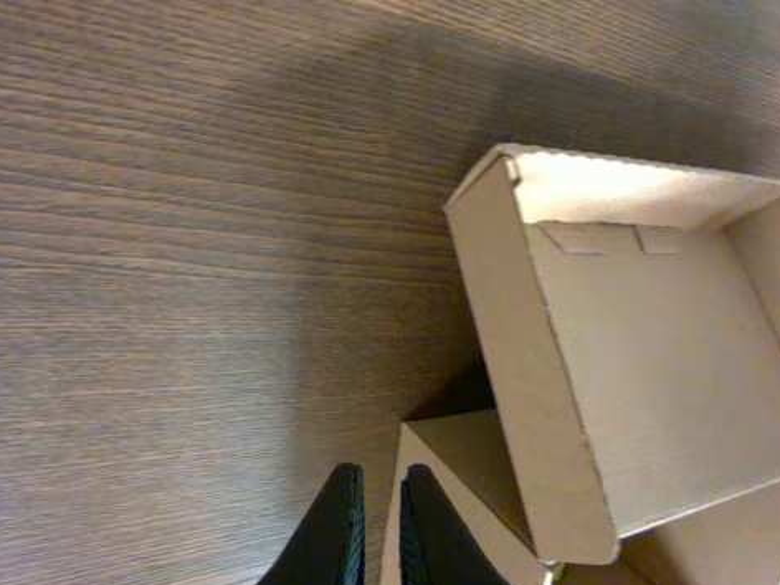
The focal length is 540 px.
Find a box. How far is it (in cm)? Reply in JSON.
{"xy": [691, 382], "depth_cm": 23.3}
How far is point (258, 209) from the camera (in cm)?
19.8
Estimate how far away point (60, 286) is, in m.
0.176
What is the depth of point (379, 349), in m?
0.242
